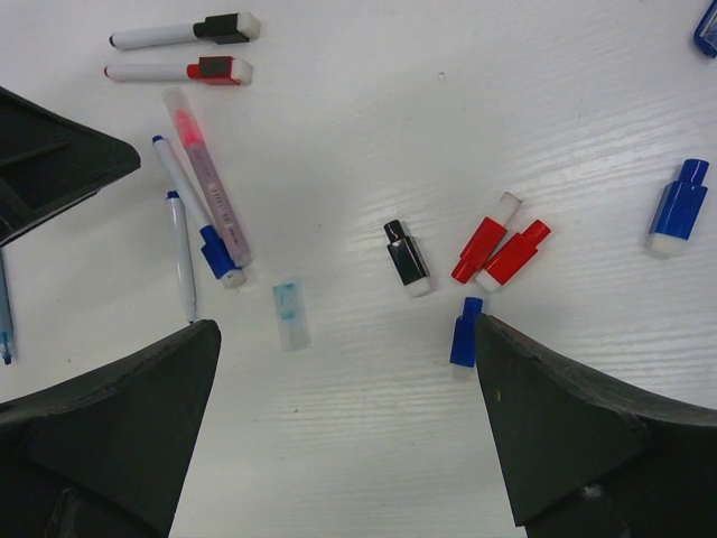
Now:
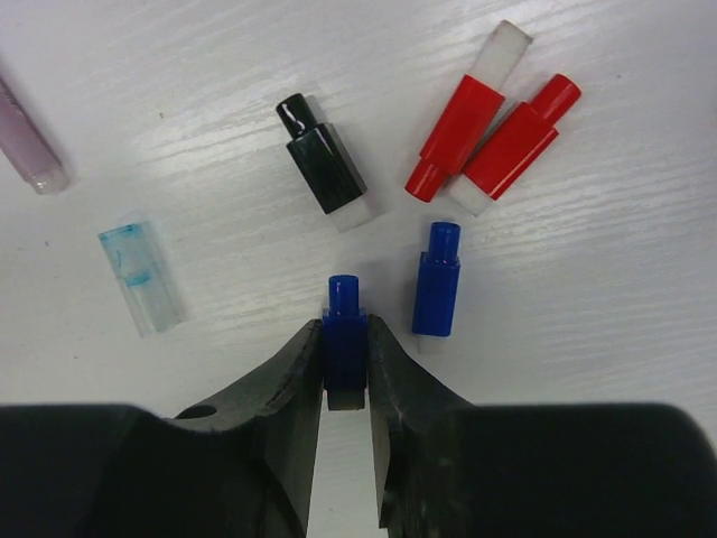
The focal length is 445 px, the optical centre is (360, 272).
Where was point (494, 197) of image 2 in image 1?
[502, 283]
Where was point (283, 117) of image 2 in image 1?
[387, 231]
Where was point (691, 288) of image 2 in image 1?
[632, 353]
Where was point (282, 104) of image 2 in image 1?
[387, 224]
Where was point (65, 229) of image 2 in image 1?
[250, 283]
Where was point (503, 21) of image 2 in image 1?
[506, 192]
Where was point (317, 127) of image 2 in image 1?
[405, 237]
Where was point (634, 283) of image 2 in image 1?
[594, 346]
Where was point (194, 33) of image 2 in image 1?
[345, 185]
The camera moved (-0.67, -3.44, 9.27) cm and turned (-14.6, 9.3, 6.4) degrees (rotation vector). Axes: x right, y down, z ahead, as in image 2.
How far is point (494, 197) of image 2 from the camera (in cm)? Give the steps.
Same point in image 1: (502, 283)
Lens distortion: small
With the camera's turn undone = (502, 283) rotated by (14.6, -9.3, -6.4) degrees = (423, 158)
Disparity in x = 423 − 494 = -71 px
Pixels from centre = 423 − 360 = 63 px
Depth = (focal length × move right − pixels from centre × move ahead) / disparity = (445 × (-0.67) − 63 × 9.27) / (-71) = (-298.15 − 584.01) / (-71) = -882.16 / (-71) = 12.4 cm
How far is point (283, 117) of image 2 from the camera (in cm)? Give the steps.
Same point in image 1: (387, 231)
Lens distortion: small
With the camera's turn undone = (387, 231) rotated by (14.6, -9.3, -6.4) degrees = (302, 112)
Disparity in x = 302 − 283 = 19 px
Pixels from centre = 302 − 360 = -58 px
Depth = (focal length × move right − pixels from centre × move ahead) / disparity = (445 × (-0.67) − (-58) × 9.27) / 19 = (-298.15 − (-537.66)) / 19 = 239.51 / 19 = 12.6 cm
